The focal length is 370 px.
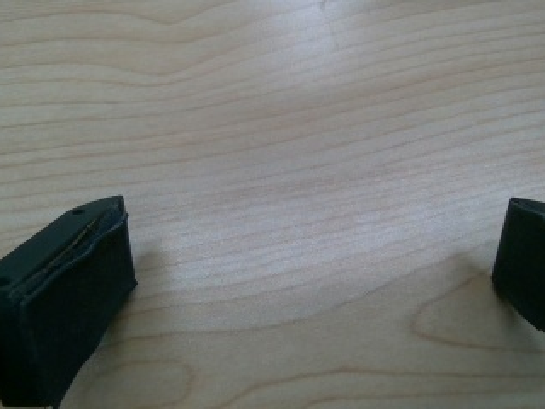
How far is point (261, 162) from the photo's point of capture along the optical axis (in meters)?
0.11

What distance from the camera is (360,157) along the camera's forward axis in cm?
11.1

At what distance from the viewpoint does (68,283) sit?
0.208 feet

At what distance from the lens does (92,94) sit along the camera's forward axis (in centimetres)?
12.1

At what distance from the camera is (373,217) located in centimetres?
10.3

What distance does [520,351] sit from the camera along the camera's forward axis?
0.09 meters

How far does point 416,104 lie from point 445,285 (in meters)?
0.06

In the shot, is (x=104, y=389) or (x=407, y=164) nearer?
(x=104, y=389)

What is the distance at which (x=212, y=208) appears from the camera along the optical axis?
0.343 ft

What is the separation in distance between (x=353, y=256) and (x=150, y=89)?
0.08 meters

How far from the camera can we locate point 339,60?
126 mm

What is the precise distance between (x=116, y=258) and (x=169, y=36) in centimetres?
8.9

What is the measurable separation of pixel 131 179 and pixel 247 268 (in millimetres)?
43

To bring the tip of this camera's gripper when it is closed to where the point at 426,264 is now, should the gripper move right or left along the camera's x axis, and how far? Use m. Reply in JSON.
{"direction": "right", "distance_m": 0.030}

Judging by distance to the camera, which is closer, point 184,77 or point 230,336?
point 230,336

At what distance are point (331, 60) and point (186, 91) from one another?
5.0 centimetres

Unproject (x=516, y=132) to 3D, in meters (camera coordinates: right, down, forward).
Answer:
(0.076, -0.023, 0.114)

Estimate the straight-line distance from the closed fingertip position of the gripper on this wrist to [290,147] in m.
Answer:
0.02

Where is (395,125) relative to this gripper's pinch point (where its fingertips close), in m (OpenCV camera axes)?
(0.028, -0.027, 0.004)

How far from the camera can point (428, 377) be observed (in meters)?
0.09

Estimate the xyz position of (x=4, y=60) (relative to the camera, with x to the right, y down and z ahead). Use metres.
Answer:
(-0.093, -0.050, 0.127)

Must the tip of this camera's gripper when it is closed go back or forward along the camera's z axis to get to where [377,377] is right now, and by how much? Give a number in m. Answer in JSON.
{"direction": "back", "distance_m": 0.025}

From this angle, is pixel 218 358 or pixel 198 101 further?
pixel 198 101

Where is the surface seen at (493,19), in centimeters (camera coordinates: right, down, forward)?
(8.1, -6.8, 13.4)

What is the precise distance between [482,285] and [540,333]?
0.02m
